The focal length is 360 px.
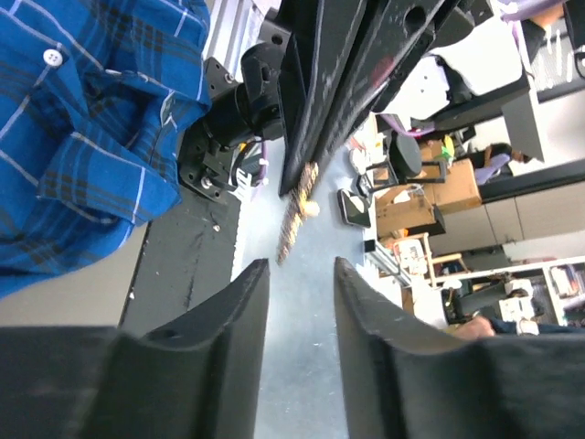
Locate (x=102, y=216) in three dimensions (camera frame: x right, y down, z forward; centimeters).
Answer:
(-15.5, -0.3, 28.2)

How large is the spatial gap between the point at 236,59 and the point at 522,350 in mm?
568

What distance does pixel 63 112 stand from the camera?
0.257m

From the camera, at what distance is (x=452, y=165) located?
3985mm

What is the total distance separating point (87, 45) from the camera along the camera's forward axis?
31.3cm

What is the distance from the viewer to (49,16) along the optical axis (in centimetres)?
28.5

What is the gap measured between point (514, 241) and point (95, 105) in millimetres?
4556

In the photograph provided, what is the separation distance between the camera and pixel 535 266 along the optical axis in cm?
326.8

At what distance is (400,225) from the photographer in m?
3.155

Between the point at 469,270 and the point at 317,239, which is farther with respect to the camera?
the point at 469,270

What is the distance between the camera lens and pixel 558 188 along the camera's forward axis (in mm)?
3765

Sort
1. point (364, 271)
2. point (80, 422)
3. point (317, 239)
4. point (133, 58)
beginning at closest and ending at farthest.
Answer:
point (80, 422)
point (133, 58)
point (317, 239)
point (364, 271)

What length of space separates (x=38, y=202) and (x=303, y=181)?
22.3cm

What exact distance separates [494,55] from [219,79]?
0.325 metres

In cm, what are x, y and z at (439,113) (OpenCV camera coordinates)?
(19.4, -14.5, 48.4)

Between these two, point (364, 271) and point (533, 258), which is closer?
point (364, 271)

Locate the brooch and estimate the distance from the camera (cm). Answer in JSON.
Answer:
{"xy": [294, 215], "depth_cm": 13.9}

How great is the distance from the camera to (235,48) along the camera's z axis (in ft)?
1.770
